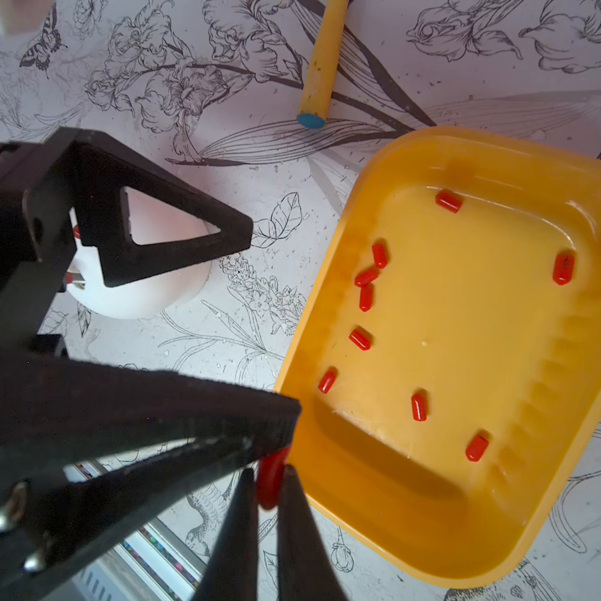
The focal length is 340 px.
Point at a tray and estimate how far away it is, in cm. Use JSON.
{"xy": [513, 347], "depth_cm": 24.2}
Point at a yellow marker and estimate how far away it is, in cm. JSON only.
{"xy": [320, 80], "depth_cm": 27.7}
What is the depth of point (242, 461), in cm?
8.8
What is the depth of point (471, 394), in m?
0.251
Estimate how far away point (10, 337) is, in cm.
10.2
